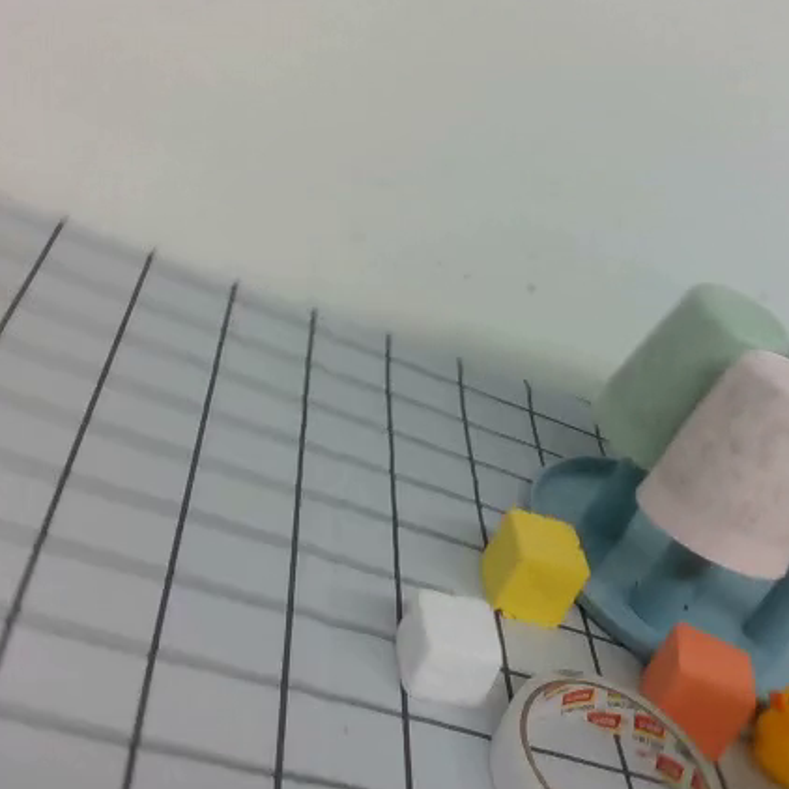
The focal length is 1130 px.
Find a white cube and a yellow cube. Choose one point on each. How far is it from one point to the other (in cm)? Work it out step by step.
White cube: at (445, 642), depth ≈ 42.3 cm
Yellow cube: at (533, 561), depth ≈ 48.3 cm
Difference in the image plane ≈ 4.1 cm
Depth difference = 48.3 - 42.3 = 6.0 cm
Straight-line distance = √(difference in the image plane² + depth difference²) = √(4.1² + 6.0²) = 7.3 cm
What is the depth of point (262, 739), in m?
0.376
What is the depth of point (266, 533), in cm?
46.5
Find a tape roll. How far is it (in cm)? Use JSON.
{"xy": [601, 705], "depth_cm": 45.8}
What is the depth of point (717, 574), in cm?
58.7
